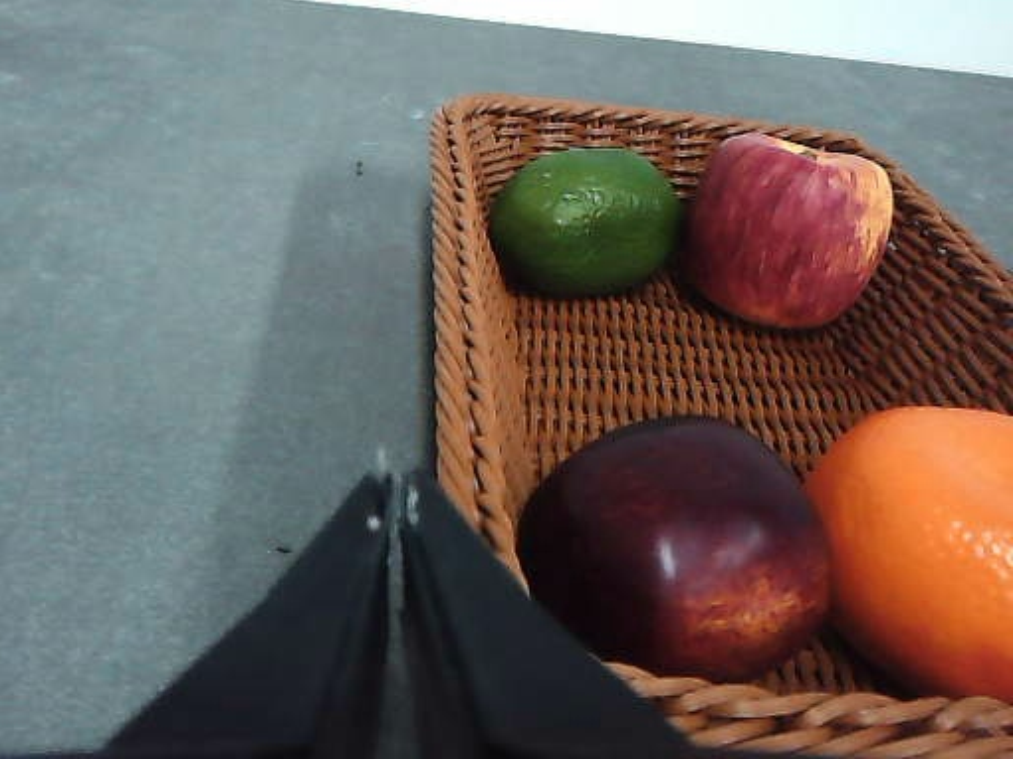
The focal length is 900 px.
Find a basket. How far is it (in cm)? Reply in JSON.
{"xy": [540, 373], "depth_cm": 32.1}
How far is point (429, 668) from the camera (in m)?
0.093
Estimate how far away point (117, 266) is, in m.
0.372
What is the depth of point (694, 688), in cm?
16.2
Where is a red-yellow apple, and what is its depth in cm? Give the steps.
Position in the image: (789, 218)
Opposite edges: (765, 324), (805, 146)
Apparent size = sqrt((805 - 765)^2 + (324 - 146)^2) = 182 px
True size ≈ 6.8 cm
Distance from the camera = focal length * true size / apparent size = 900 * 6.8 / 182 = 33.6 cm
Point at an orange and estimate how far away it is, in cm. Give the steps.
Position in the image: (908, 492)
Opposite edges: (909, 409), (909, 686)
Apparent size = 686 - 409 = 277 px
True size ≈ 6.7 cm
Distance from the camera = focal length * true size / apparent size = 900 * 6.7 / 277 = 21.8 cm
